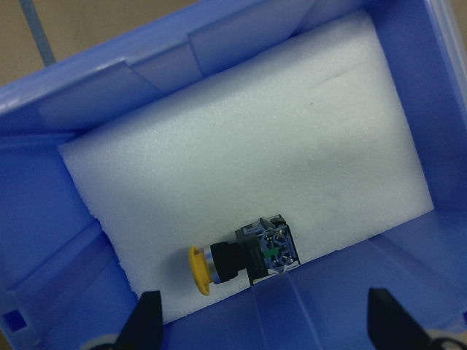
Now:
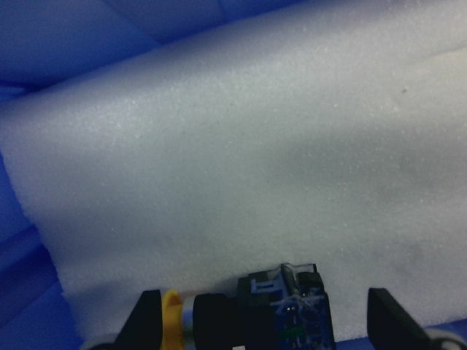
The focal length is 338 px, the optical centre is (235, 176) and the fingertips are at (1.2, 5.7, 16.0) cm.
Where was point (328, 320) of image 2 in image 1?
[291, 241]
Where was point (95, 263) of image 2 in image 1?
[140, 238]
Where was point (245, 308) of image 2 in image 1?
[242, 242]
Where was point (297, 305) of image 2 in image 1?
[272, 235]
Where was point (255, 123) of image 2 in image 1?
[230, 134]
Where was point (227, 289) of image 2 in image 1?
[229, 239]
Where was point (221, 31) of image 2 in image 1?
[201, 83]
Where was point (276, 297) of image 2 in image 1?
[259, 232]
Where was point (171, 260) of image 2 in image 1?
[189, 228]
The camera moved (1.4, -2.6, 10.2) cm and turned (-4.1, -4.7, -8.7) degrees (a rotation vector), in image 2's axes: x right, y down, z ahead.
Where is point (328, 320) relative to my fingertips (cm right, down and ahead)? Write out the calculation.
Match in image 1: (291, 241)
Lens distortion: small
Without the rotation = (291, 241) rotated by (4.1, 4.7, 8.7) degrees = (310, 227)
Shift in y = 227 - 320 = -93 px
Pixels from centre = 227 - 176 = 51 px
Depth = (focal length · move down - pixels from centre · move ahead) / shift = (338 · (-2.6) - 51 · 10.2) / (-93) = (-878.8 - 520.2) / (-93) = -1399 / (-93) = 15.0 cm
Right of the camera = (x - centre x) · depth / focal length = (328 - 235) · 15.0 / 338 = 4.1 cm
Down from the camera = (y - centre y) · depth / focal length = (320 - 176) · 15.0 / 338 = 6.4 cm
Offset = (right, down, depth) - fingertips = (4.1, 6.4, 15.0) - (1.2, 5.7, 16.0) = (2.9, 0.7, -1.0) cm
Between the fingers? maybe
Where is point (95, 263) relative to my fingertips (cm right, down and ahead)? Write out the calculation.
Match in image 1: (140, 238)
Lens distortion: small
Without the rotation = (140, 238) rotated by (4.1, 4.7, 8.7) degrees = (164, 200)
Shift in x = 164 - 95 = 69 px
Pixels from centre = 164 - 235 = -71 px
Depth = (focal length · move right - pixels from centre · move ahead) / shift = (338 · 1.4 - (-71) · 10.2) / 69 = (473.2 - (-724.2)) / 69 = 1197.4 / 69 = 17.4 cm
Right of the camera = (x - centre x) · depth / focal length = (95 - 235) · 17.4 / 338 = -7.2 cm
Down from the camera = (y - centre y) · depth / focal length = (263 - 176) · 17.4 / 338 = 4.5 cm
Offset = (right, down, depth) - fingertips = (-7.2, 4.5, 17.4) - (1.2, 5.7, 16.0) = (-8.4, -1.2, 1.4) cm
Between the fingers? no
